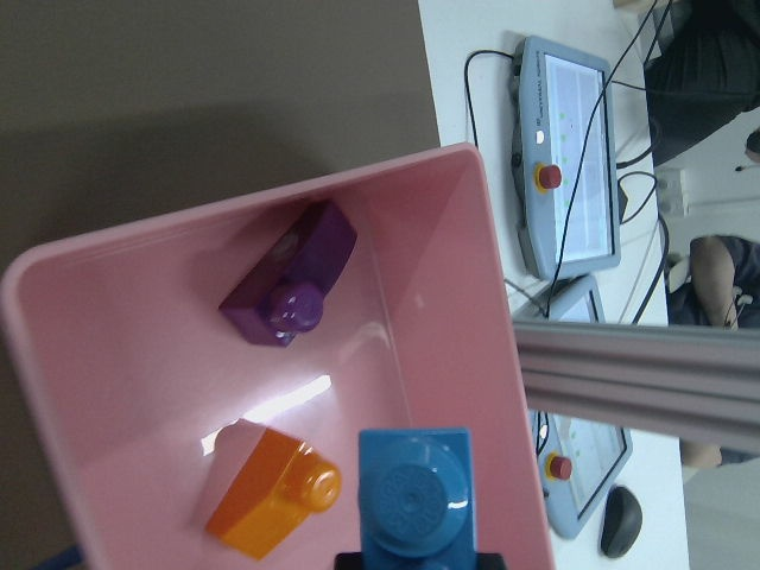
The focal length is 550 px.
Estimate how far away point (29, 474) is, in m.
0.251
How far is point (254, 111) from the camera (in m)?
0.333
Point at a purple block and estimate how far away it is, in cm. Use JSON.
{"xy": [273, 305], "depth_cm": 28.3}
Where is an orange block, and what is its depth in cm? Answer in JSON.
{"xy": [286, 483], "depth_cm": 29.7}
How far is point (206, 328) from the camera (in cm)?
30.9
